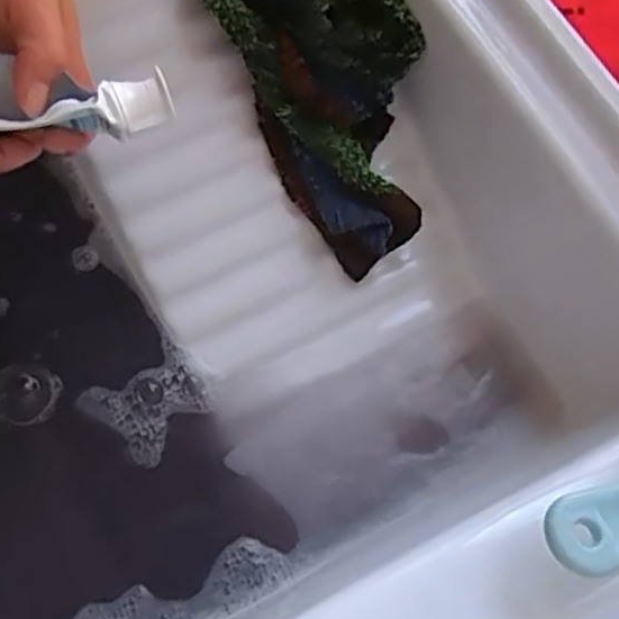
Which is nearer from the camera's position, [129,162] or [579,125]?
[579,125]

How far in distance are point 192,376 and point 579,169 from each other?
0.246 metres

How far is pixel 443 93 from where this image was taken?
463 millimetres

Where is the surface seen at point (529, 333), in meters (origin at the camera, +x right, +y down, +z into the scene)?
(0.134, 0.014, 0.480)

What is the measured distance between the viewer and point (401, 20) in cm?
45.1

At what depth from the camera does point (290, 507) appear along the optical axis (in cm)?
44.2

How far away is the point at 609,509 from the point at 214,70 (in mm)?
327

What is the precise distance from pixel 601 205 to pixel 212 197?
22.3 centimetres

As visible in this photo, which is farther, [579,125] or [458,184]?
[458,184]

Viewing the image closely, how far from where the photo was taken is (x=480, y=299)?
496 millimetres

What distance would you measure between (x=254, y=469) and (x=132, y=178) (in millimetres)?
191

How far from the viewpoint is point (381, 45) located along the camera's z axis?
46.5 cm

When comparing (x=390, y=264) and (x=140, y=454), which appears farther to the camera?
(x=390, y=264)

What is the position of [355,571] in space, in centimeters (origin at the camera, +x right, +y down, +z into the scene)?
(2.5, 14.4, 43.3)

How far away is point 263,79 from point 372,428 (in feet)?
0.721

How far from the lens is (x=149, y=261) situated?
0.463m

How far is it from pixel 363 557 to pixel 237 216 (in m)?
0.214

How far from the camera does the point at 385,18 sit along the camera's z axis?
45.5 centimetres

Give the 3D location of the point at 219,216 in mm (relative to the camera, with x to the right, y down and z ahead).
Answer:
(-57, -59, 474)

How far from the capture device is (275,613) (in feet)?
1.380

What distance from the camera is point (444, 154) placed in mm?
478
